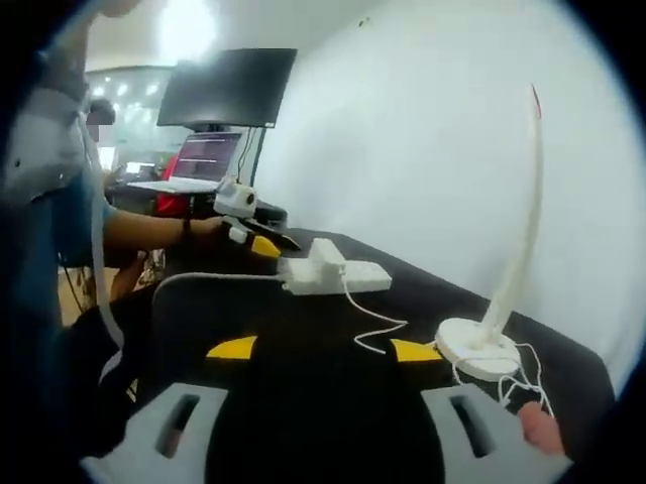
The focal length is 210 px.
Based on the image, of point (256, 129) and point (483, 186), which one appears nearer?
point (483, 186)

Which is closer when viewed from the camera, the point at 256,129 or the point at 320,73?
the point at 320,73

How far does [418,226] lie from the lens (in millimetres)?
677

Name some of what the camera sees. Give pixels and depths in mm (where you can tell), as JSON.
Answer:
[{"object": "lamp cord", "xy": [384, 331]}, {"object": "monitor", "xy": [227, 91], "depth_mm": 613}, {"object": "strip", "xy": [338, 272], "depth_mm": 281}, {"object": "laptop", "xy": [197, 166], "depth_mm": 719}]

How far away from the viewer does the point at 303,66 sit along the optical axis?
1632 millimetres

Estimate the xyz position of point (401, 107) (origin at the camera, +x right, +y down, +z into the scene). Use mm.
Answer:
(325, -576, 725)

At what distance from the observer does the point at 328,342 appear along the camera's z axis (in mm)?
216

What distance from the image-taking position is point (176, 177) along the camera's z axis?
731 mm

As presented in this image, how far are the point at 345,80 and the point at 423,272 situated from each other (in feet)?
3.985

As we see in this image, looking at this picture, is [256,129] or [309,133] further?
[256,129]

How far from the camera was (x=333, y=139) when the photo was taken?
3.675 ft

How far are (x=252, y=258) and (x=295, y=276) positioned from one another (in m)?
0.147

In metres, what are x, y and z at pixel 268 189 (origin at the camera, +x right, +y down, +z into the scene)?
(-0.531, -0.529, 1.968)

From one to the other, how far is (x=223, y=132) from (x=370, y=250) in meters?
0.752

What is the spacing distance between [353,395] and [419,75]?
1.044 metres

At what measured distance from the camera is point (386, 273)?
0.401 meters

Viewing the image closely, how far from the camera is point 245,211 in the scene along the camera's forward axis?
0.390 meters

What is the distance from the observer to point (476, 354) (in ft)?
0.617
